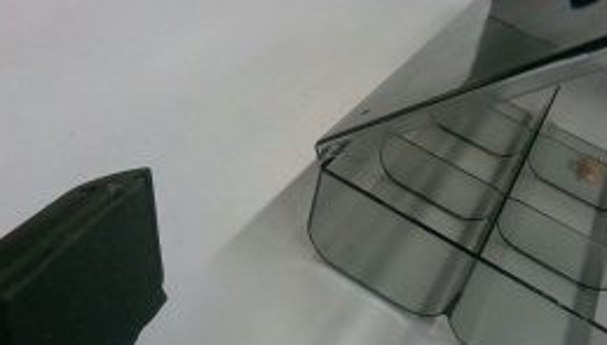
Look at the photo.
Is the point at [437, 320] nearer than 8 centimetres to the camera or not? Nope.
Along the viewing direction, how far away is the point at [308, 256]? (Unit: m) About 0.202 metres.
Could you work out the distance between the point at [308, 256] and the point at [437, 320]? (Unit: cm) About 5.5 centimetres.
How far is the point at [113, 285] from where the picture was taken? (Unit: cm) About 7.8 centimetres.
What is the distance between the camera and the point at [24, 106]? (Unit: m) About 0.239 metres.
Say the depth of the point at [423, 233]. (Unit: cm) About 16.2 centimetres.
